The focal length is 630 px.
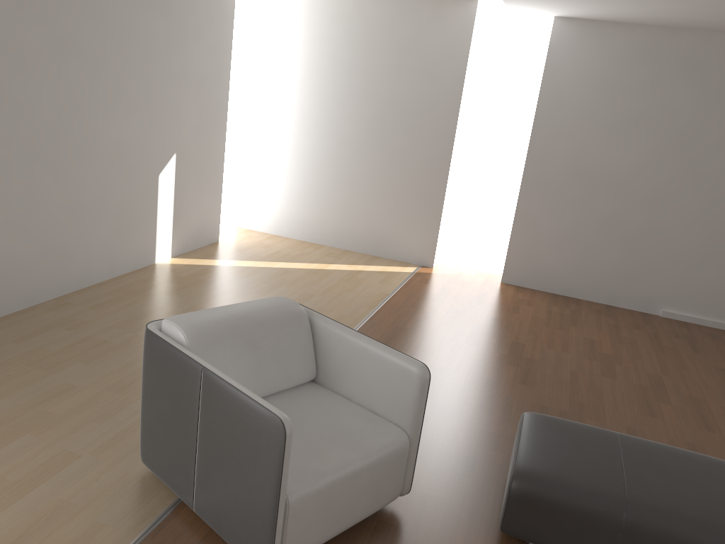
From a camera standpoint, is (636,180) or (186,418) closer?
(186,418)

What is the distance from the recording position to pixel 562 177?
5.90 meters

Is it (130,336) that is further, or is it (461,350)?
(461,350)

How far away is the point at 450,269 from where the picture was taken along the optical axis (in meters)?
6.53

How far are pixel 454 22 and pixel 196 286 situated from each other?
134 inches

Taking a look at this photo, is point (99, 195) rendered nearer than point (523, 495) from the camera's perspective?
No

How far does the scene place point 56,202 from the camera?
4.20 meters

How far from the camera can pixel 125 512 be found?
2410mm

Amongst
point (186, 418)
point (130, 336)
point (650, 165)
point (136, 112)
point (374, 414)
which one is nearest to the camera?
point (186, 418)

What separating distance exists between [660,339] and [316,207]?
356 cm

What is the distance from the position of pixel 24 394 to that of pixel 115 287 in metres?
1.70

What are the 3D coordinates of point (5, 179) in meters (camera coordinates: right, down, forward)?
(-2.15, -0.56, 3.78)

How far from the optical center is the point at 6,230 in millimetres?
3863

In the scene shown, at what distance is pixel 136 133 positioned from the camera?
4842 millimetres

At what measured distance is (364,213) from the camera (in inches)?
259

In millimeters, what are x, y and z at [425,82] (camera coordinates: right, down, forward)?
(615, -1838, 6094)

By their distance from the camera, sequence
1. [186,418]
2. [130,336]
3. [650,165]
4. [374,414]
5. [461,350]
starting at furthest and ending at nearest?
[650,165], [461,350], [130,336], [374,414], [186,418]

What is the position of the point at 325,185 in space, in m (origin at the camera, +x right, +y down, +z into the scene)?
(-0.39, -0.91, 6.66)

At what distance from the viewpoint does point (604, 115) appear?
5.67 m

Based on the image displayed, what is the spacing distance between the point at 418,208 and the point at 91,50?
3.34m

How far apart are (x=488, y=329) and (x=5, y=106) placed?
11.9 ft

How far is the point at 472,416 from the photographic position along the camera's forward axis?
3.52 m

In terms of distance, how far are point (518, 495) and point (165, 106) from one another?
4121 millimetres
